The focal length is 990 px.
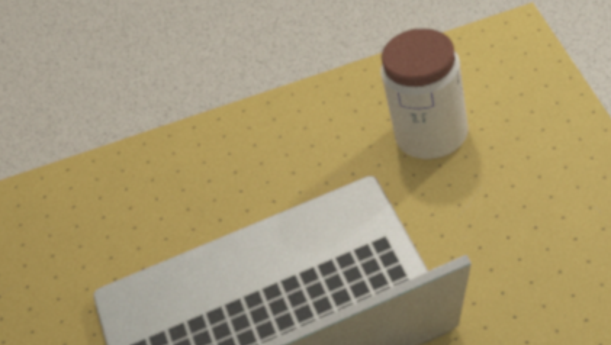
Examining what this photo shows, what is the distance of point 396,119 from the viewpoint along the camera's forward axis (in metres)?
1.000

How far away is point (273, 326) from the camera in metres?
0.917

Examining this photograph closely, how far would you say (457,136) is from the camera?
3.319 feet

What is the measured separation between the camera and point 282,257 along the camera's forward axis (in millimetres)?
970

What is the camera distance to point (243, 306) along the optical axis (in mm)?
940

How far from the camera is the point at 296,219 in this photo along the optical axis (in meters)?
0.998

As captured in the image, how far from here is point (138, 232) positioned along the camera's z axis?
41.29 inches

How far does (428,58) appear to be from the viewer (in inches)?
37.53
